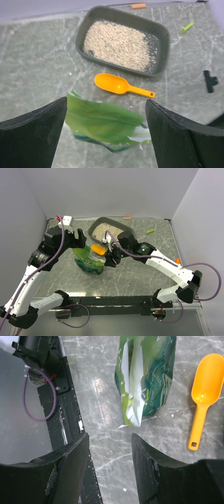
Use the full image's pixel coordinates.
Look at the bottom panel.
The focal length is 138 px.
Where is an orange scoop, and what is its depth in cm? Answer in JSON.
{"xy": [206, 388], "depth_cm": 33.5}
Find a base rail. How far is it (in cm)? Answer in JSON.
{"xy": [63, 406], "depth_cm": 43.8}
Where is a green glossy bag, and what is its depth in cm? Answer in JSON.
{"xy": [149, 371], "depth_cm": 26.0}
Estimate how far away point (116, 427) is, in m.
0.401
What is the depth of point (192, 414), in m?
0.362
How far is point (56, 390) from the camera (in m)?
0.441
